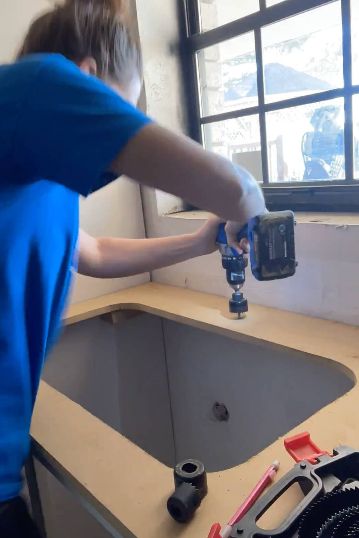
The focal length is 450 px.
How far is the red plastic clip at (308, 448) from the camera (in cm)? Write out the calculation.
Edges: (289, 436), (316, 463)
Real span ~ 5.2 cm
Apparent span = sqrt((316 - 289)**2 + (463 - 436)**2) = 38 px
Distance from the camera = focal length * real span / apparent span = 450 * 5.2 / 38 = 61.6 cm
